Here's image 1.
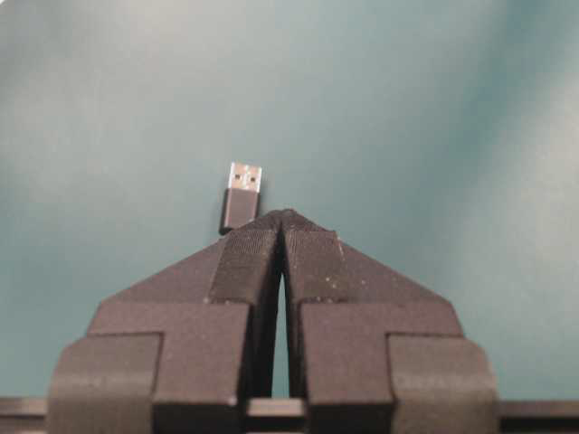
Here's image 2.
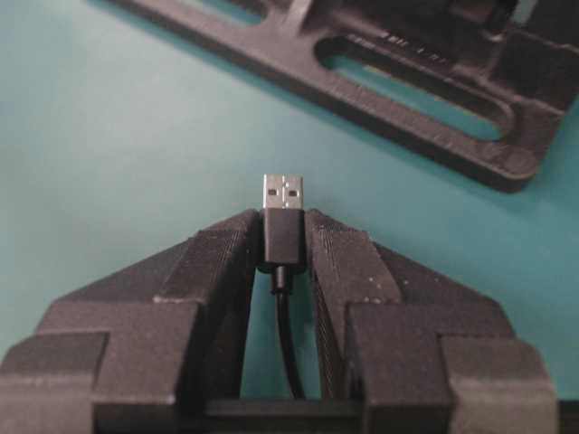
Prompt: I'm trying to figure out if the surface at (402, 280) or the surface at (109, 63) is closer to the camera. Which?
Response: The surface at (402, 280)

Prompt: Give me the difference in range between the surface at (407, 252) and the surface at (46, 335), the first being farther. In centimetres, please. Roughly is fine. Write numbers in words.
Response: Nine centimetres

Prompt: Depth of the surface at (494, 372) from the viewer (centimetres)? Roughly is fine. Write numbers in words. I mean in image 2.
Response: Seven centimetres

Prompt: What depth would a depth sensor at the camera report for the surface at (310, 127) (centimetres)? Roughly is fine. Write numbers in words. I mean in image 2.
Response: Eighteen centimetres

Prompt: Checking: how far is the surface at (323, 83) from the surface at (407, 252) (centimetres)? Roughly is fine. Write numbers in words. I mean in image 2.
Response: Six centimetres

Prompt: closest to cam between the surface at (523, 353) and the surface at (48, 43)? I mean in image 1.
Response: The surface at (523, 353)

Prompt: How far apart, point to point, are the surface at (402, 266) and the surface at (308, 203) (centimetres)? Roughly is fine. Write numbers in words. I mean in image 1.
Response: Four centimetres

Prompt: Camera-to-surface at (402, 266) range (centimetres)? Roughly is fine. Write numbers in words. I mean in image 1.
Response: Twenty-one centimetres

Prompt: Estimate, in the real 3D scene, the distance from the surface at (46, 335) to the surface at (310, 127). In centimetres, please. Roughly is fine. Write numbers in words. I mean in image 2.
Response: Twelve centimetres

